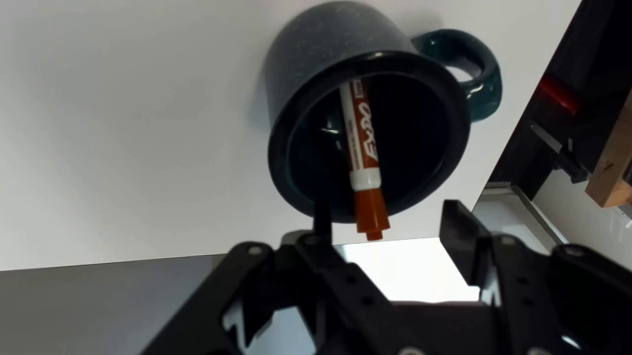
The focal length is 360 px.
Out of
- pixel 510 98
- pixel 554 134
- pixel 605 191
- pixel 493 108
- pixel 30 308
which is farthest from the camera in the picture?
pixel 30 308

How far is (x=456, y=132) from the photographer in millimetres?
170

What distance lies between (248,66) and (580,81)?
372 mm

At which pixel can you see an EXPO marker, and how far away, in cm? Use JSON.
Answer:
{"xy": [363, 150], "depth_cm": 18.8}

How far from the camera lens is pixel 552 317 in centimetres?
8.2

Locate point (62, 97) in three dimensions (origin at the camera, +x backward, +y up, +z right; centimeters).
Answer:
(-22.0, 4.9, -15.3)

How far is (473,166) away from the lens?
0.313 m

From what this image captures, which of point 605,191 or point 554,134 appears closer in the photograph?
point 605,191

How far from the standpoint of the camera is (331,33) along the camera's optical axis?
166mm

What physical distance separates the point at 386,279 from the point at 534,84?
839mm

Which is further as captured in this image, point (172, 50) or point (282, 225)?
point (282, 225)

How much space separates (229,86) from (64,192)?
0.150m

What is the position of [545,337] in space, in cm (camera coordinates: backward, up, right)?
(-7.3, -3.3, 4.7)

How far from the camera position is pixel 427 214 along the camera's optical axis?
34.4 cm

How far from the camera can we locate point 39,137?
235 millimetres

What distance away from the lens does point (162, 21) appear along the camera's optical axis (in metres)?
0.201

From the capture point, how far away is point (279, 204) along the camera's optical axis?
12.09 inches

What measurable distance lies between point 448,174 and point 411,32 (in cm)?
9.6
